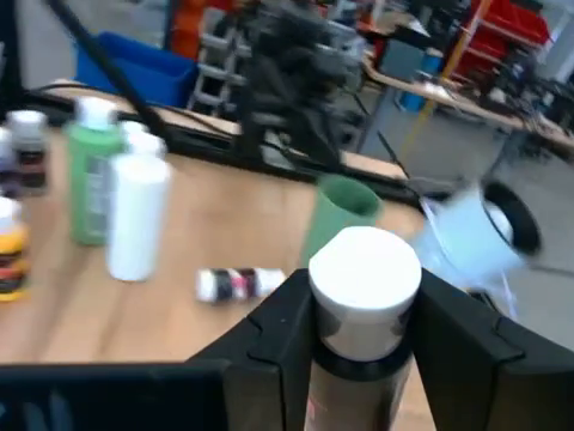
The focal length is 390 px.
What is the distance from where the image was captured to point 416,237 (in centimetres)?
48.9

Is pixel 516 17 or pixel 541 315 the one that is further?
pixel 516 17

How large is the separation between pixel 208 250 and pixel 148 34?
2312mm

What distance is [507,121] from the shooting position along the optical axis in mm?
2342

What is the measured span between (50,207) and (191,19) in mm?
2095

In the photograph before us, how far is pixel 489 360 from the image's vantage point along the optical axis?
0.057 m

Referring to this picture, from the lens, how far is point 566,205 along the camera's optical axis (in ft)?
11.593

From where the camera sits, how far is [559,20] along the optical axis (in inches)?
170.69

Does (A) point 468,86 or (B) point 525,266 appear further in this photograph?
(A) point 468,86

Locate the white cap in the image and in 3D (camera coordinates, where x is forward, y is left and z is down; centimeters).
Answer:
[356,354], at (8.9, -1.7, 3.3)

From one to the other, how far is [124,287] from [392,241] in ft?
1.291

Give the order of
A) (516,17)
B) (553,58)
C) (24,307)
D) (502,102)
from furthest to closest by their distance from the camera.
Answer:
(553,58), (516,17), (502,102), (24,307)

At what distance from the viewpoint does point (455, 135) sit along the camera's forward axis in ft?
13.371

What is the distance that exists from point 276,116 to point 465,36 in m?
4.194

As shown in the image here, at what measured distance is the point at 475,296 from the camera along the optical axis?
0.575m

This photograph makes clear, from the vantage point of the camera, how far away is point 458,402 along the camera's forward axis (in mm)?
69

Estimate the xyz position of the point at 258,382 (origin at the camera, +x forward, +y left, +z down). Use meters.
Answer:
(0.049, 0.003, 0.021)

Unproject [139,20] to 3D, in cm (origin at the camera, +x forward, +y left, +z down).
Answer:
(238.2, 87.1, -115.5)
